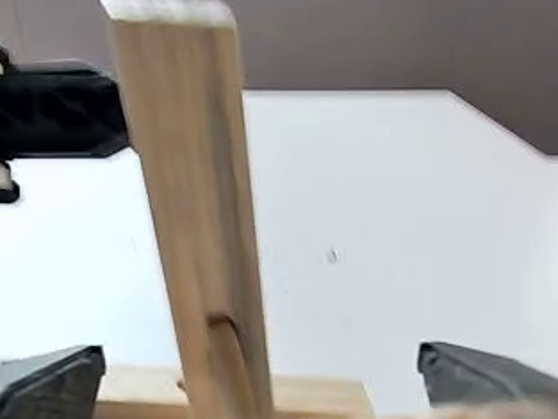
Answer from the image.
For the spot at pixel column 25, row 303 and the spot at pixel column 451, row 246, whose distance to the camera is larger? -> the spot at pixel column 451, row 246
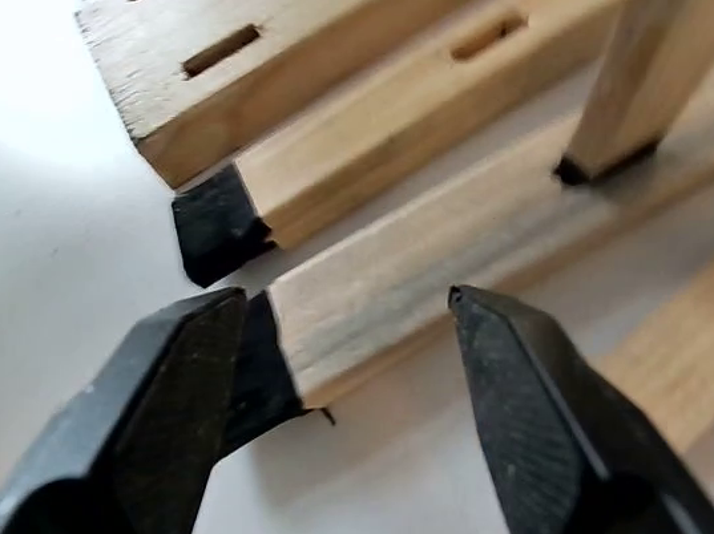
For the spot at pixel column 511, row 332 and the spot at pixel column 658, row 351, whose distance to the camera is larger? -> the spot at pixel column 658, row 351
